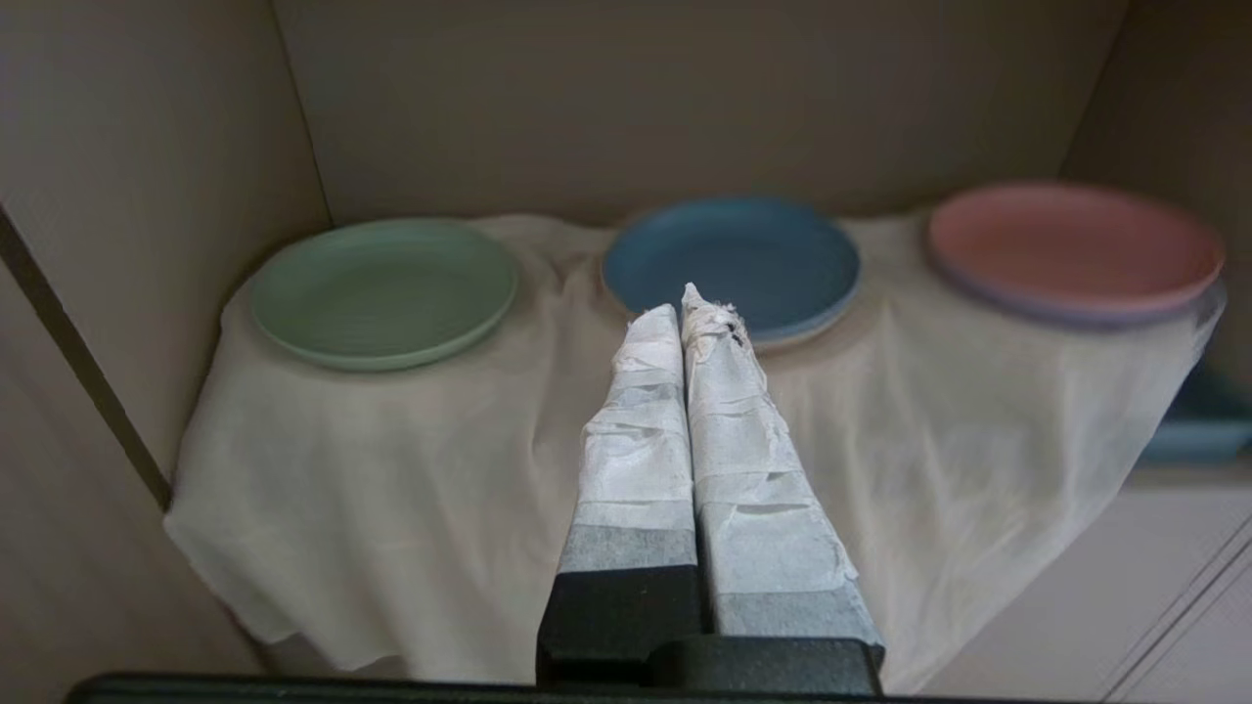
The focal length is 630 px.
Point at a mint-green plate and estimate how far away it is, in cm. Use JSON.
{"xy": [383, 289], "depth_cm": 52.0}
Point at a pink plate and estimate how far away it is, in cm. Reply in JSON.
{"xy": [1075, 247], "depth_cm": 54.3}
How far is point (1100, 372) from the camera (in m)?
0.45
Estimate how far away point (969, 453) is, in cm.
46.0
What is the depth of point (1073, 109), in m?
0.65
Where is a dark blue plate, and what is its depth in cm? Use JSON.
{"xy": [733, 266], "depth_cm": 51.8}
